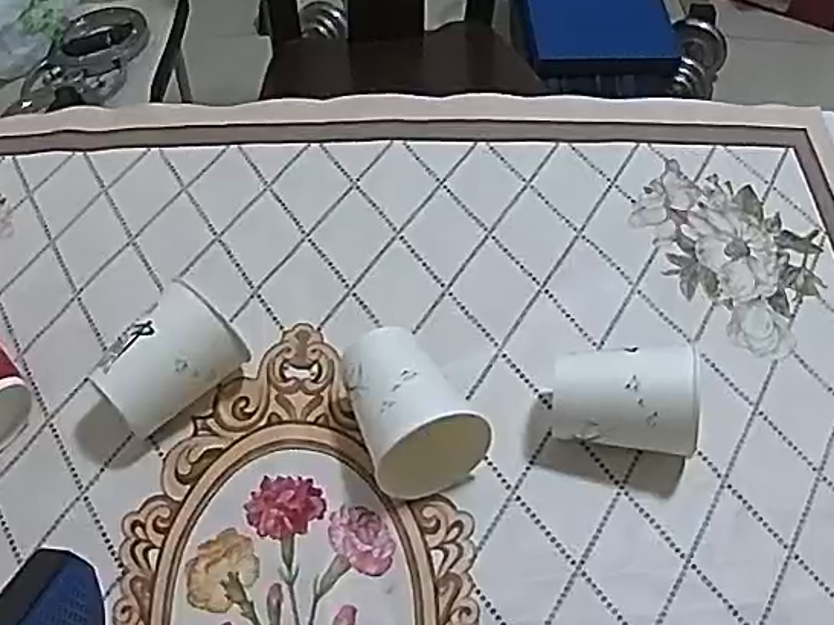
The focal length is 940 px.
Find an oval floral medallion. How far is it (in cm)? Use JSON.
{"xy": [293, 619], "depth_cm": 50.0}
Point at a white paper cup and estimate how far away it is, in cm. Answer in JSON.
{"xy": [421, 433], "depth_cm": 51.3}
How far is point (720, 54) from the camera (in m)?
1.94
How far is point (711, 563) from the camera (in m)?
0.54
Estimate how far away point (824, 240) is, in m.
0.71
